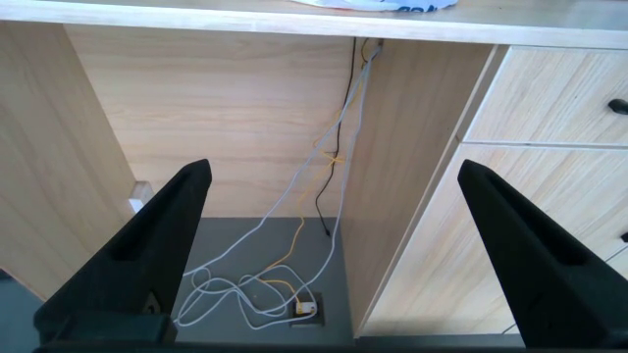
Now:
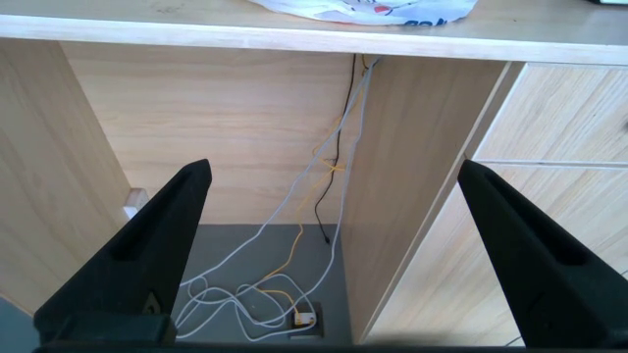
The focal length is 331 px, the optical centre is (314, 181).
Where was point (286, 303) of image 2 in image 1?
[287, 293]
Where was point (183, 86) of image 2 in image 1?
[188, 80]
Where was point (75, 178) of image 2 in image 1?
[83, 169]
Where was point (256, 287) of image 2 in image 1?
[258, 278]
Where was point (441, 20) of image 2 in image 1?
[431, 6]
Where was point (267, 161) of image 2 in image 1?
[269, 154]
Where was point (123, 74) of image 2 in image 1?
[130, 67]
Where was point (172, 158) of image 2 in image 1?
[176, 152]
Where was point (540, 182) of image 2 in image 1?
[528, 164]
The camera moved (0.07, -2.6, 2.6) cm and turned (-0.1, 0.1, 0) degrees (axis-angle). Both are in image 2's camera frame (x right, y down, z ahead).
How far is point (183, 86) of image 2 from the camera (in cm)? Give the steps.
Match in image 1: (188, 80)
Lens distortion: small
With the camera's turn undone = (188, 80) rotated by (0.1, -0.1, 0) degrees = (187, 79)
Parallax in y = 79 - 86 = -7 px, too small to triangulate
Depth by eye ≈ 84.5 cm
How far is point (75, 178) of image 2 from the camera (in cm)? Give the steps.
Match in image 1: (83, 169)
Lens distortion: small
With the camera's turn undone = (83, 169) rotated by (0.1, -0.1, 0) degrees = (82, 168)
Parallax in y = 168 - 178 = -10 px
Pixels from centre = 168 - 181 = -13 px
Depth = (focal length * move down - pixels from centre * move ahead) / parallax = (331 * (-2.6) - (-13) * 2.6) / (-10) = (-860.6 - (-33.8)) / (-10) = -826.8 / (-10) = 82.7 cm
